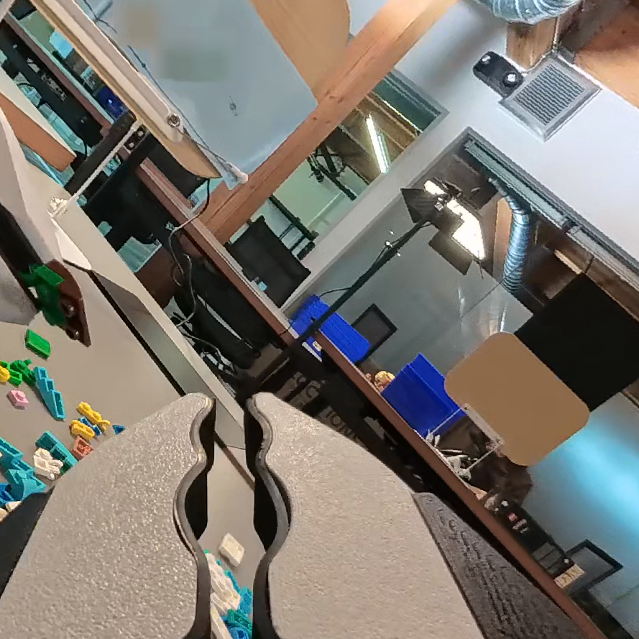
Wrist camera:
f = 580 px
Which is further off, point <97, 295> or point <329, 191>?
point <329, 191>
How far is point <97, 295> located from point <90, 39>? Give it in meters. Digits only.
0.22
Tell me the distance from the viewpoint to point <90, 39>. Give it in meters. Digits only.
0.53
